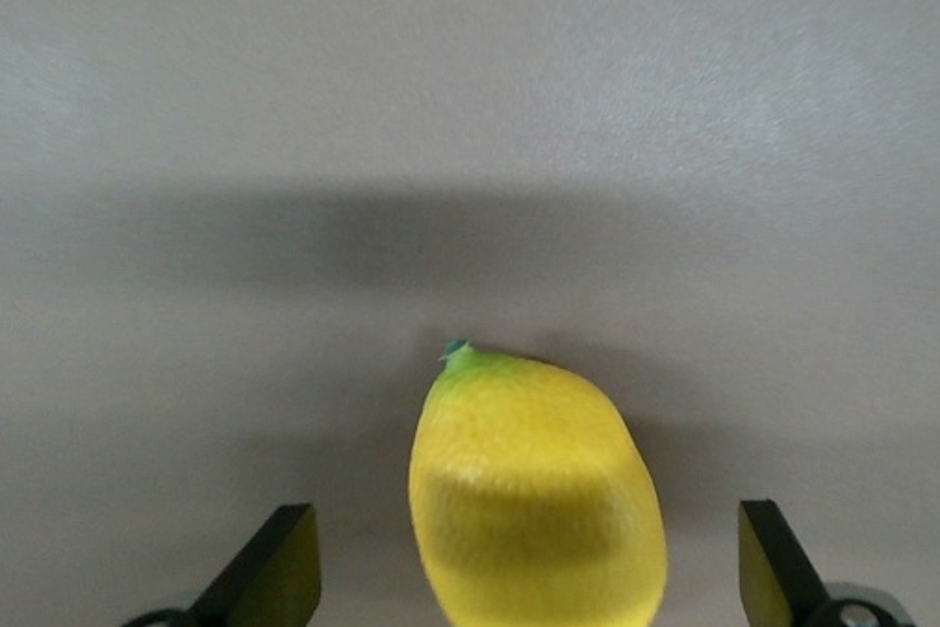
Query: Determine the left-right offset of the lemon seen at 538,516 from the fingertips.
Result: Right 0.2 cm.
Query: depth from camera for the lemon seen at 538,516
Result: 15.7 cm.
